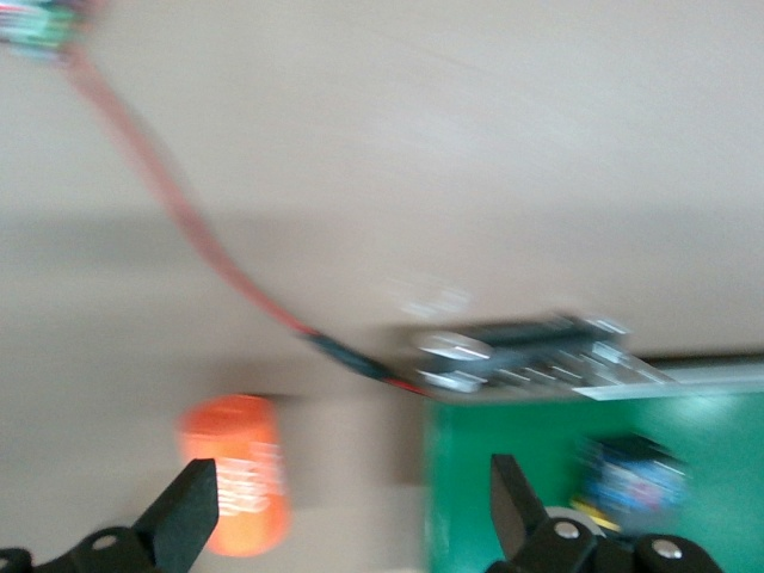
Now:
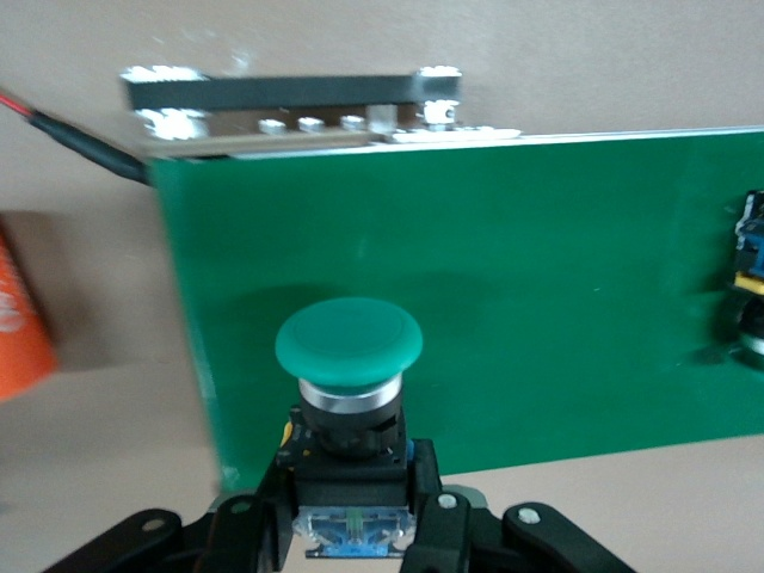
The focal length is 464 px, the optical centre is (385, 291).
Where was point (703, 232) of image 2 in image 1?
out of view
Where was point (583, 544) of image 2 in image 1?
on the gripper
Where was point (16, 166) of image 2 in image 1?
[291, 367]
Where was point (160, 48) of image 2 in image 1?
[410, 291]
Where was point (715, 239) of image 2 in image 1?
out of view
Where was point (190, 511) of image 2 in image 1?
out of view
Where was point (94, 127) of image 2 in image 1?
[352, 342]
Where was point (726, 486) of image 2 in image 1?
out of view
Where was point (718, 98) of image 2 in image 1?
out of view
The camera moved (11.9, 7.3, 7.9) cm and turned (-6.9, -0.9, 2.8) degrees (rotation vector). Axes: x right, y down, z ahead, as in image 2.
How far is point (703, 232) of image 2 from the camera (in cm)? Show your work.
Same point in image 1: out of view, so can't triangulate
Estimated depth ≈ 18.9 cm
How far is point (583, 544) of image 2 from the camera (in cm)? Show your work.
Same point in image 1: it moves with the camera, so can't triangulate
Estimated depth ≈ 9.7 cm
